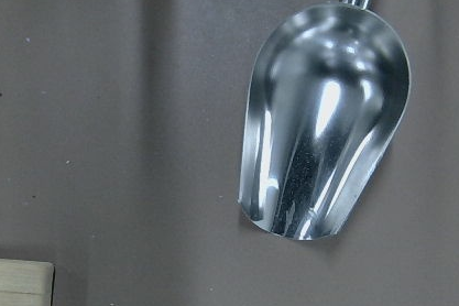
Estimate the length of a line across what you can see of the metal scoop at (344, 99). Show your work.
Physical span ≈ 10.0 cm
Edge pixels: (250, 81), (402, 111)
Apparent span = √((402 - 250)² + (111 - 81)²) = 155 px
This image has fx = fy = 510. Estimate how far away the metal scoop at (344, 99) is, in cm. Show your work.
Depth = focal length · physical span / apparent span = 510 · 10.0 / 155 = 32.9 cm
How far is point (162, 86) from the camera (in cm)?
36.1
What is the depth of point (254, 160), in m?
0.34
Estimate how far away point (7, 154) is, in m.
0.36
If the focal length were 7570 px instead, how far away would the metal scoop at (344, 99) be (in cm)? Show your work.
Depth = focal length · physical span / apparent span = 7570 · 10.0 / 155 = 488.4 cm
